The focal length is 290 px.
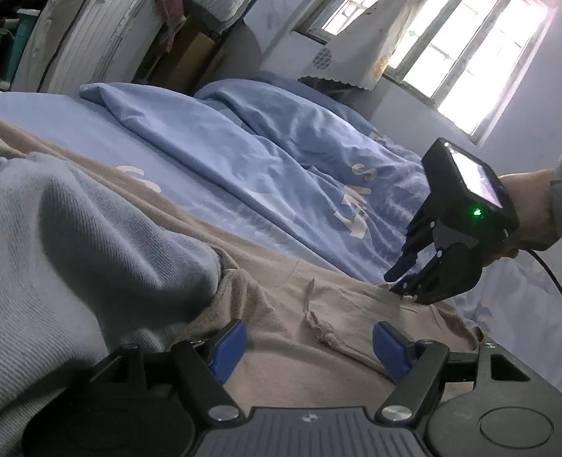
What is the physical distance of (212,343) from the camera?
106 mm

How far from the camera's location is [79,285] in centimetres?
8.3

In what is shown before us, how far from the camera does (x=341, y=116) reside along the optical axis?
947mm

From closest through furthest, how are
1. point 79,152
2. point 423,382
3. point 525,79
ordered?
point 423,382 < point 79,152 < point 525,79

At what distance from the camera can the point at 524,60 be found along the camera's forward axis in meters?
0.84

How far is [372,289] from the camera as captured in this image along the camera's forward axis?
29.9 cm

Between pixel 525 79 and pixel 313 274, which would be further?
pixel 525 79

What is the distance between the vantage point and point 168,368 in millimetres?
83

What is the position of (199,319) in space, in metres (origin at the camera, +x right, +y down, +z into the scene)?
(-0.041, 0.045, 0.137)

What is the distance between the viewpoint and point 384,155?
2.345 feet

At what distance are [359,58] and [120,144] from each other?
0.92m

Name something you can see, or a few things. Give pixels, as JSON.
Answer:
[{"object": "bed", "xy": [59, 114]}, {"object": "tan garment", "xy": [294, 373]}]

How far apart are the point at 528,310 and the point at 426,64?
1081mm

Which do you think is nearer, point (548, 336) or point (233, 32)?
point (548, 336)

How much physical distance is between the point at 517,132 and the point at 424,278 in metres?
1.16

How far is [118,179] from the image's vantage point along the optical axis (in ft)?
0.78

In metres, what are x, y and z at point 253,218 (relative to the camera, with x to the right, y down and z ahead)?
(-0.033, -0.012, 0.351)

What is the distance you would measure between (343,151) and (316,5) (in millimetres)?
919
